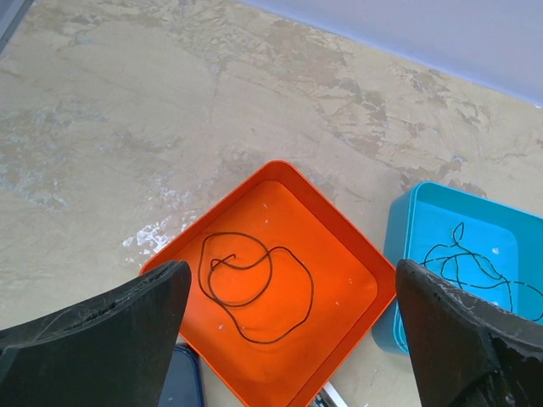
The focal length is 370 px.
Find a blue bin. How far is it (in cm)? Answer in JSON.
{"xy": [507, 235], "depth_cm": 47.5}
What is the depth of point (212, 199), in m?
0.398
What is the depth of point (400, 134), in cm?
48.8
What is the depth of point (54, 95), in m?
0.392
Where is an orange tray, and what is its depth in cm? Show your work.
Pixel: (276, 375)
Endpoints: (201, 356), (348, 222)
Span in pixels = sqrt((348 - 201)^2 + (356 - 222)^2) = 199 px
Physical span ≈ 19.4 cm
Distance from the camera = focal length * physical span / span in pixels = 370 * 19.4 / 199 = 36.1 cm
